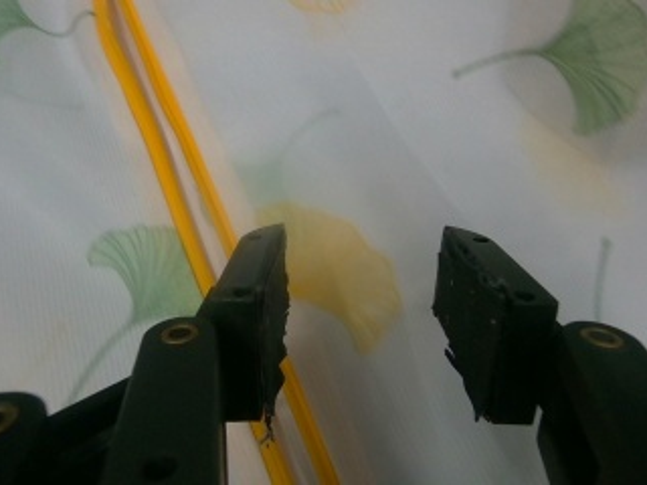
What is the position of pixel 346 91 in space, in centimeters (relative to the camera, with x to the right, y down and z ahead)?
(0.9, -5.8, 16.8)

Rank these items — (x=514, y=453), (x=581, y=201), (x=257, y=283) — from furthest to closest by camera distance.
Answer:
(x=581, y=201), (x=514, y=453), (x=257, y=283)

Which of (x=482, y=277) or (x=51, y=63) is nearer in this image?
(x=482, y=277)

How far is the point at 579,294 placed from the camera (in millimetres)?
145

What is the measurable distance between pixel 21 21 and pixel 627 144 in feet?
0.784

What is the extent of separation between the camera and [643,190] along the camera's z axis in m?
0.154

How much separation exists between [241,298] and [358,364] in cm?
7.7

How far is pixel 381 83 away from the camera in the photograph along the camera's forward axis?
16.9 cm

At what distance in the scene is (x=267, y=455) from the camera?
0.441 ft

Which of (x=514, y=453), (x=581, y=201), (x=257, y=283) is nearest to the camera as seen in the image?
(x=257, y=283)

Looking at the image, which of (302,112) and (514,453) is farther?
(302,112)

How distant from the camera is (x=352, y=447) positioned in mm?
136

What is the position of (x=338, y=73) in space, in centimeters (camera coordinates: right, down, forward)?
(0.6, -6.5, 17.0)

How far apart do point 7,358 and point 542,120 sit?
0.671ft

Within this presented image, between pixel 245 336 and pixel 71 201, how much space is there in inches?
4.70

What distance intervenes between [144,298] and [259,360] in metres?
0.087

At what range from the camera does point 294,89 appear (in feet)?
0.555

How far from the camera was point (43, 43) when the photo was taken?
0.173 metres

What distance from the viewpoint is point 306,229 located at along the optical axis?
0.155 meters

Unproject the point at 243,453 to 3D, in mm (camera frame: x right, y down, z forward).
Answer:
(-24, 65, 134)

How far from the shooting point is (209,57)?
0.569 feet

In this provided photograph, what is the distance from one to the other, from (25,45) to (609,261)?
0.232 meters

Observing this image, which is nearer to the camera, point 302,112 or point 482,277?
point 482,277
